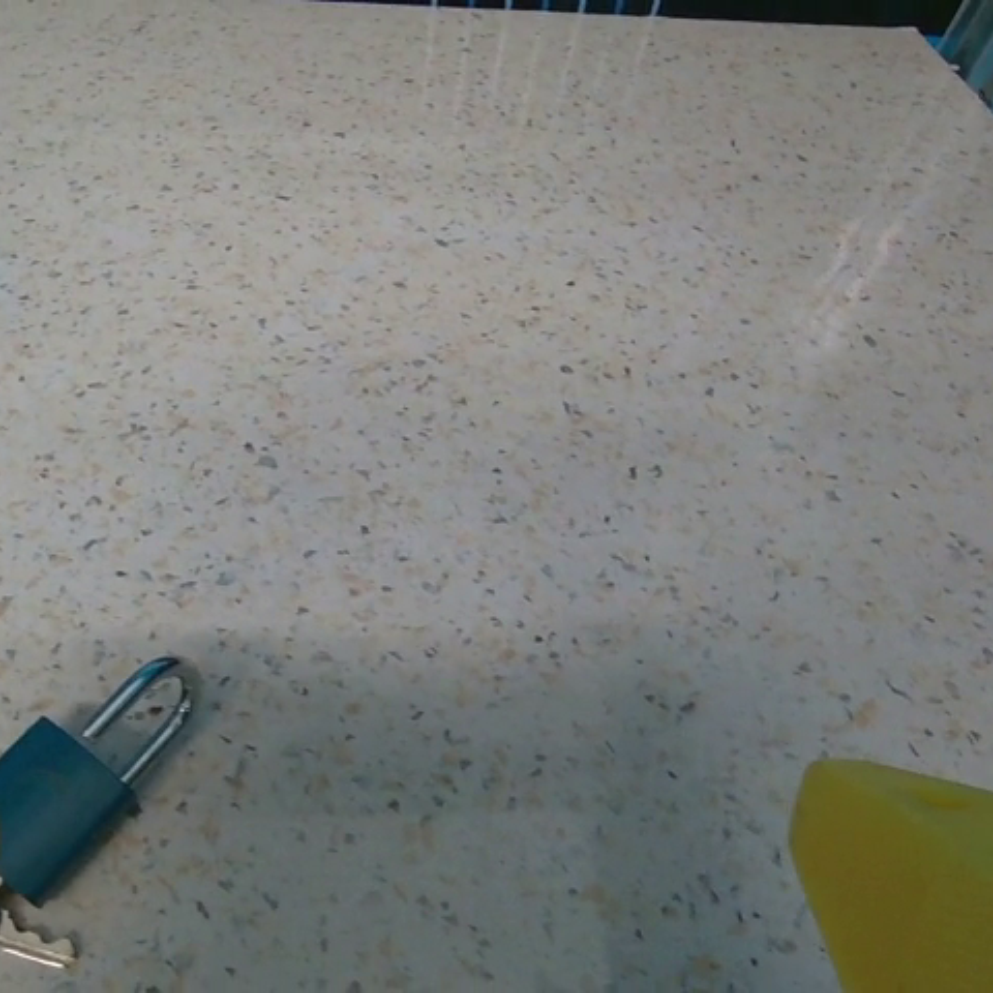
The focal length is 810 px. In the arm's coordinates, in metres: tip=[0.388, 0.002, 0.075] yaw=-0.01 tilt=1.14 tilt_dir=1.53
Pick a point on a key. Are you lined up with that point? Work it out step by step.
Key: at (25, 950)
Where the gripper would land if lowered vertically: (366, 928)
Offset right in the image: about -0.059 m
Offset up in the image: about -0.004 m
Image right, in the arm's axes = (cos(yaw), sin(yaw)) = (cos(-0.01), sin(-0.01)) = (1.000, -0.010)
Image up, in the arm's axes = (-sin(yaw), cos(yaw)) = (0.010, 1.000)
Move = offset right * image right + offset up * image up = -0.059 * (1.000, -0.010) + (-0.004) * (0.010, 1.000) = (-0.059, -0.003) m
Target = tip + move = (0.388, 0.002) + (-0.059, -0.003) = (0.329, -0.001) m
Distance to move = sqrt((-0.059)^2 + (-0.003)^2) = 0.059 m
Lined up (within 0.02 m)? 0.059 >= 0.02, so no
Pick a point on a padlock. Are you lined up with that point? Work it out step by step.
Padlock: at (61, 778)
Where the gripper would land if lowered vertically: (366, 928)
Offset right in the image: about -0.055 m
Offset up in the image: about 0.021 m
Image right, in the arm's axes = (cos(yaw), sin(yaw)) = (cos(-0.01), sin(-0.01)) = (1.000, -0.010)
Image up, in the arm's axes = (-sin(yaw), cos(yaw)) = (0.010, 1.000)
Move = offset right * image right + offset up * image up = -0.055 * (1.000, -0.010) + 0.021 * (0.010, 1.000) = (-0.055, 0.022) m
Target = tip + move = (0.388, 0.002) + (-0.055, 0.022) = (0.333, 0.024) m
Distance to move = sqrt((-0.055)^2 + 0.022^2) = 0.059 m
Lined up (within 0.02 m)? 0.059 >= 0.02, so no
